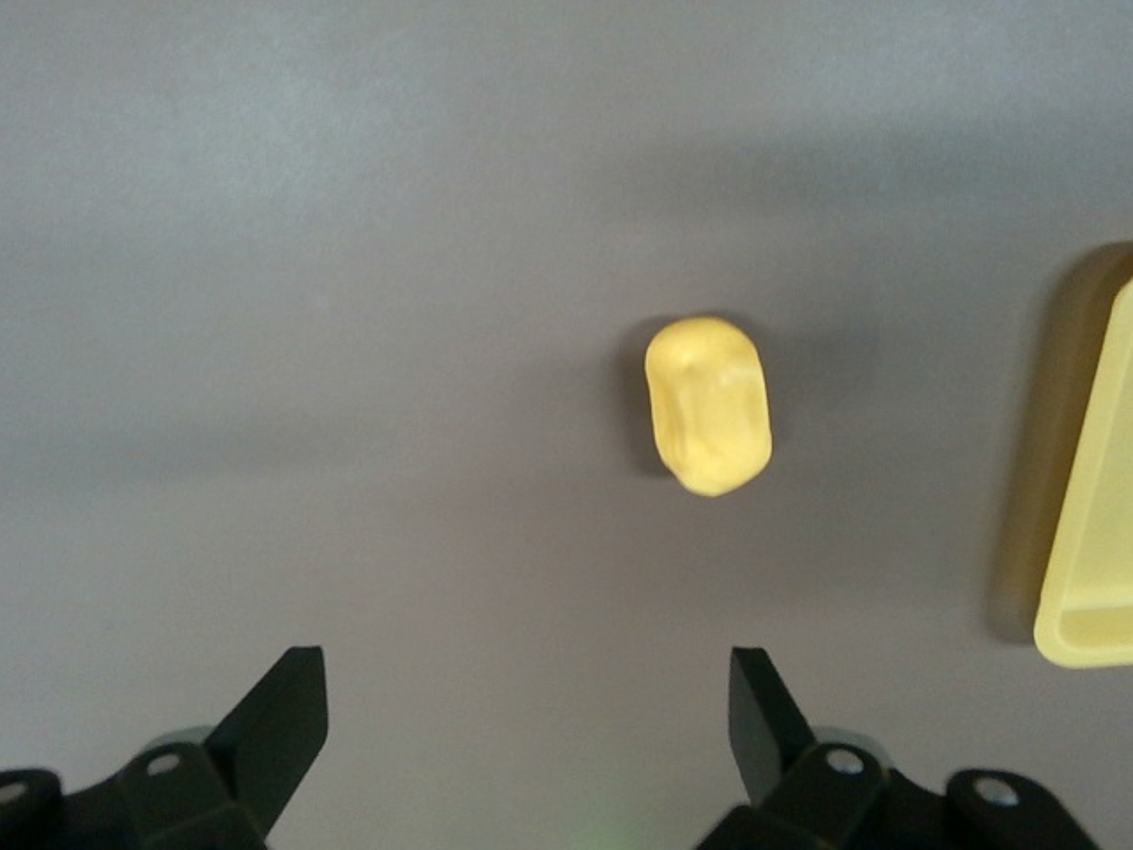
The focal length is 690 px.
Give me the width of the potato, please.
Answer:
Something like 5.5 centimeters.
I need the length of the potato.
Answer:
It comes to about 8.6 centimeters.
how far away is the potato from the camera in this shot
Answer:
Looks like 30.8 centimeters.
From this vantage point, how far off is the tray?
Answer:
Approximately 39.8 centimeters.
